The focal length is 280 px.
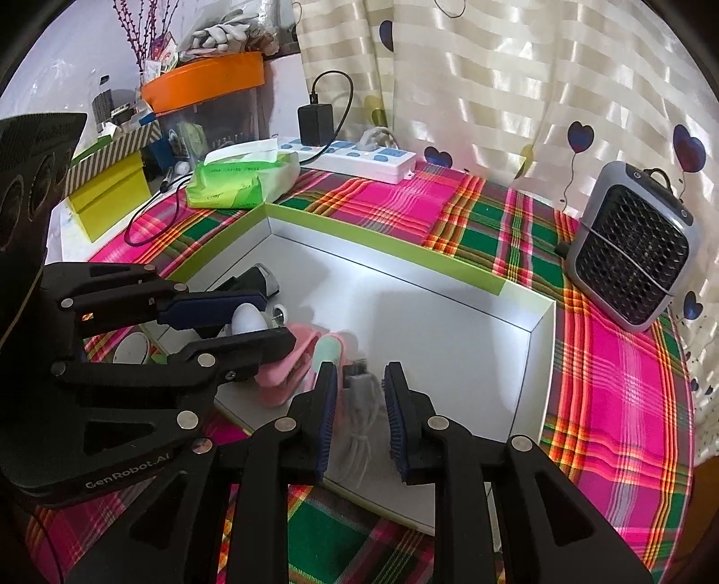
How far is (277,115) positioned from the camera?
0.477 m

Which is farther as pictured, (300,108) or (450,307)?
(300,108)

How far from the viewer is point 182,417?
0.220ft

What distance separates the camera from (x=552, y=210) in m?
0.314

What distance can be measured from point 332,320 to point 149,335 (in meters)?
0.122

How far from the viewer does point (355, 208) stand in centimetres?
28.5

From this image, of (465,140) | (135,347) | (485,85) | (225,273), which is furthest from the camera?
(465,140)

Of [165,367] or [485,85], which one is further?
[485,85]

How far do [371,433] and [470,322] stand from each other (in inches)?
4.00

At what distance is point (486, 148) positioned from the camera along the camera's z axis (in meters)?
0.323

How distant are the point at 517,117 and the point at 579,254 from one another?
0.710ft

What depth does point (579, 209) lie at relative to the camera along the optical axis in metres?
0.292

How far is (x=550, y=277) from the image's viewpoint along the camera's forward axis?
217mm

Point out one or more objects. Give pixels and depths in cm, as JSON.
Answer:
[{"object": "box", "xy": [387, 245], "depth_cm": 19.0}]

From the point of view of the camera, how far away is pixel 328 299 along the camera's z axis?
19.6 cm

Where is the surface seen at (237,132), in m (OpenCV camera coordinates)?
(-0.245, -0.341, 0.446)

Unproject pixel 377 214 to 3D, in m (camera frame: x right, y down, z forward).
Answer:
(0.020, -0.091, 0.278)

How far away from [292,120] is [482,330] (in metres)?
0.545
